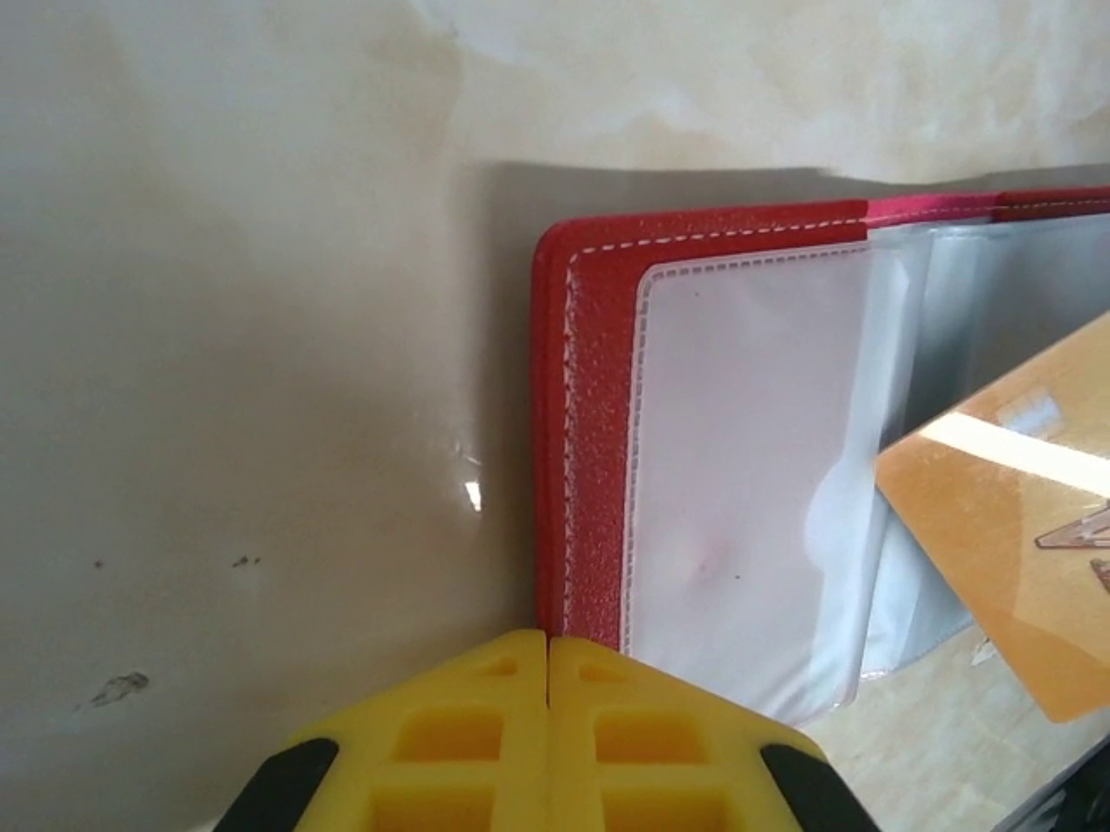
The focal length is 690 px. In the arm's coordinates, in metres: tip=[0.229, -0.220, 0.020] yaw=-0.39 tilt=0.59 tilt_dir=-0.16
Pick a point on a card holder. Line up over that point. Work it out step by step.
Card holder: at (590, 435)
Spot straight below the gripper: (519, 639)
Gap right in the image ≈ 0.007 m
Gap up in the image ≈ 0.033 m
Image right, in the arm's axes = (cos(yaw), sin(yaw)) = (cos(-0.39), sin(-0.39)) = (0.925, -0.380)
Image up, in the arm's axes = (-sin(yaw), cos(yaw)) = (0.380, 0.925)
Move = gap right × image right + gap up × image up = 0.007 × (0.925, -0.380) + 0.033 × (0.380, 0.925) = (0.019, 0.028) m
New position = tip + move = (0.229, -0.220) + (0.019, 0.028) = (0.248, -0.192) m
Length of the move = √(0.019² + 0.028²) = 0.034 m
Lined up already (within 0.02 m)? 0.034 ≥ 0.02, so no
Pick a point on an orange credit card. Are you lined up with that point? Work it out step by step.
Orange credit card: at (1008, 555)
Spot straight below the gripper: (519, 639)
Gap right in the image ≈ 0.089 m
Gap up in the image ≈ 0.000 m
Image right, in the arm's axes = (cos(yaw), sin(yaw)) = (cos(-0.39), sin(-0.39)) = (0.925, -0.380)
Image up, in the arm's axes = (-sin(yaw), cos(yaw)) = (0.380, 0.925)
Move = gap right × image right + gap up × image up = 0.089 × (0.925, -0.380) + 0.000 × (0.380, 0.925) = (0.082, -0.034) m
New position = tip + move = (0.229, -0.220) + (0.082, -0.034) = (0.311, -0.254) m
Length of the move = √(0.082² + (-0.034)²) = 0.089 m
Lined up (within 0.02 m)? 0.089 ≥ 0.02, so no
